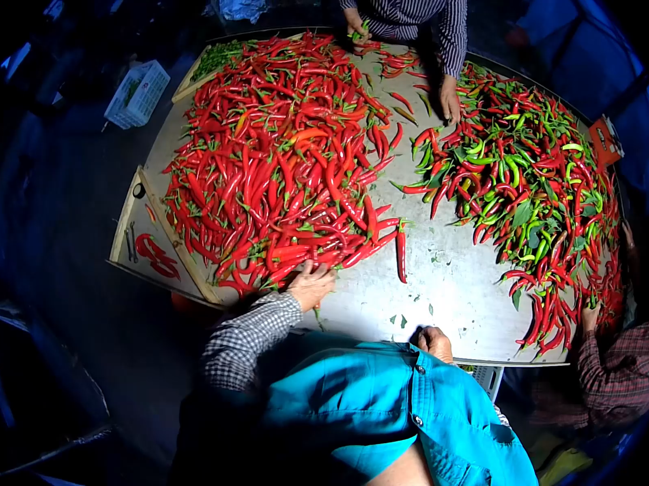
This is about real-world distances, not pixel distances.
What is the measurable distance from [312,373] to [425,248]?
1.565 ft

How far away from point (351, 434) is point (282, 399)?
0.087m

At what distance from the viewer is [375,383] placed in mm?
229

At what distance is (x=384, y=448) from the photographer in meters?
0.140

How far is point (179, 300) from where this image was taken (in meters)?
0.951

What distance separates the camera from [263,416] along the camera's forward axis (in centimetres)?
19.4

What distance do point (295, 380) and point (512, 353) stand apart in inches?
26.11

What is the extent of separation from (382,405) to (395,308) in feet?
1.363

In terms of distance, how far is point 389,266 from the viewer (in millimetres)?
629

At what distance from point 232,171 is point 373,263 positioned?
449 mm

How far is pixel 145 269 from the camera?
683mm

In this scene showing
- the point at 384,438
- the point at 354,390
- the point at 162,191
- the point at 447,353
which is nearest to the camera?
the point at 384,438

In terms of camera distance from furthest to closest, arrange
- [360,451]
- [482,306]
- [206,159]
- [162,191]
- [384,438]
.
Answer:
[162,191] → [206,159] → [482,306] → [384,438] → [360,451]

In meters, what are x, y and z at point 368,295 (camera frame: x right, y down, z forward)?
(0.112, 0.132, 0.618)

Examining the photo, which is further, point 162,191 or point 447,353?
point 162,191

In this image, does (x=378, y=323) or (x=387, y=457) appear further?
(x=378, y=323)

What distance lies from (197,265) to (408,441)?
69.0 cm

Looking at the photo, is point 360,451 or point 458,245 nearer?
point 360,451

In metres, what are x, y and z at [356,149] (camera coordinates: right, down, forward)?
(0.092, -0.261, 0.666)

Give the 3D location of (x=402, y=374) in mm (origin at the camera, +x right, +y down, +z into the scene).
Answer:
(92, 149, 248)

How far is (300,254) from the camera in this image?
59.8 centimetres

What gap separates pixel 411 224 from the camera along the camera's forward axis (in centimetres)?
63.9

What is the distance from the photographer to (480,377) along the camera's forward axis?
1.003 metres
